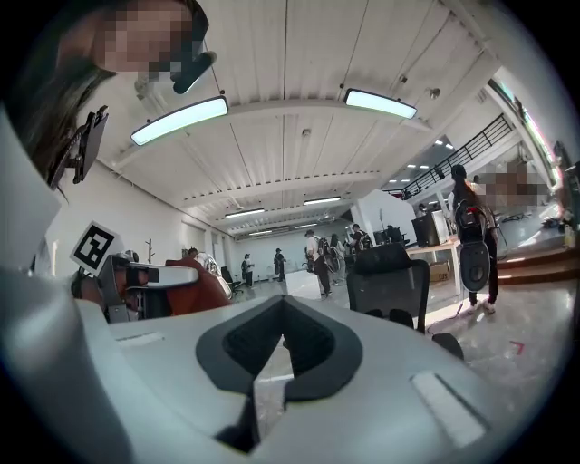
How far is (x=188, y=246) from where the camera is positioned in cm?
358.3

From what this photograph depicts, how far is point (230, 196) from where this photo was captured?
3.279m

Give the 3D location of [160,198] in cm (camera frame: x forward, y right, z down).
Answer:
(247.4, -289.6, -68.7)

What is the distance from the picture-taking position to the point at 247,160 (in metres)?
2.410

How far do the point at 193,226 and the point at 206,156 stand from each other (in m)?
2.816

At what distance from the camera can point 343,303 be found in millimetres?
2493

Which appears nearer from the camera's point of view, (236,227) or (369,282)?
(369,282)

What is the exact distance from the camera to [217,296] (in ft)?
0.622

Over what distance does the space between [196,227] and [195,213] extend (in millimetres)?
538

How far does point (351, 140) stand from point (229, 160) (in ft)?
7.680

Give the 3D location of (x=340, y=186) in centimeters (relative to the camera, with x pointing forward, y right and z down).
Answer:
(410.5, 170.8, -135.4)

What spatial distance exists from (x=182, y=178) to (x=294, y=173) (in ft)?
8.115

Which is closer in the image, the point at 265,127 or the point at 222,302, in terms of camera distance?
the point at 222,302

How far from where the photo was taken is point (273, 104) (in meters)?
1.336

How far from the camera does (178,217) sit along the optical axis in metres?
3.216

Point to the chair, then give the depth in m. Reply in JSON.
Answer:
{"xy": [390, 285], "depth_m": 0.671}

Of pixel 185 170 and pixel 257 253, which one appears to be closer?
pixel 185 170

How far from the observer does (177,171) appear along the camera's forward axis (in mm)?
2129
